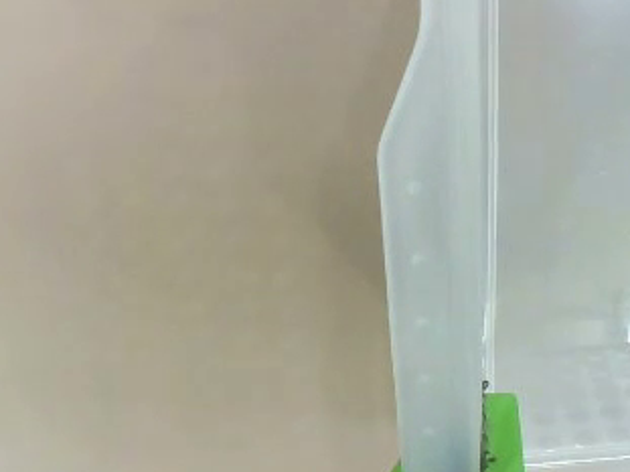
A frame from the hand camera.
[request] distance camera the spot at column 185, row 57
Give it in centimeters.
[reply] 20.0 centimeters.
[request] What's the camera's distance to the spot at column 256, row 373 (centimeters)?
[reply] 25.0 centimeters.
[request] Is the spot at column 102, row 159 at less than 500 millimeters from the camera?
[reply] Yes.
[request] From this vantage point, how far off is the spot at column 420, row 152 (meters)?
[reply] 0.091 meters.
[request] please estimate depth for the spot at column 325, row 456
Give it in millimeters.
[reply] 264 millimeters.
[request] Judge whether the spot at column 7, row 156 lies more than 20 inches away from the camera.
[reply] No.
